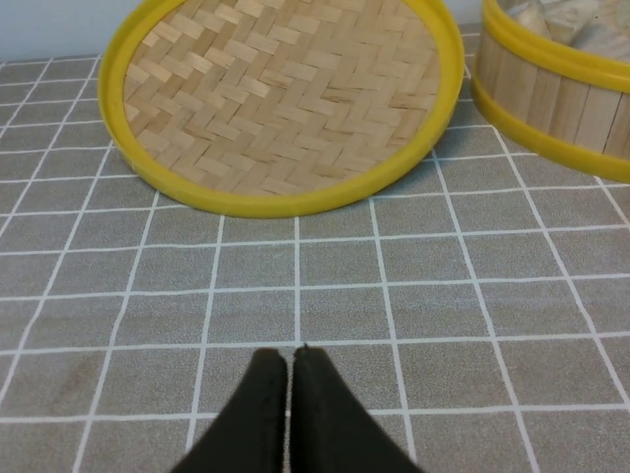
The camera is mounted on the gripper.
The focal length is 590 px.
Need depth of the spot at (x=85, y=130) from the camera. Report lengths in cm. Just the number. 46.6
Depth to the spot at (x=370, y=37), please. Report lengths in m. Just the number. 0.454
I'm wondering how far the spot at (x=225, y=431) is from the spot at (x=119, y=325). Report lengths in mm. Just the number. 245
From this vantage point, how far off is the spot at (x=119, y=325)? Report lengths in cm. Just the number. 30.9
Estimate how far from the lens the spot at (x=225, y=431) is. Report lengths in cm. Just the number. 8.2
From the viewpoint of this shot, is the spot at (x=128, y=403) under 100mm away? no
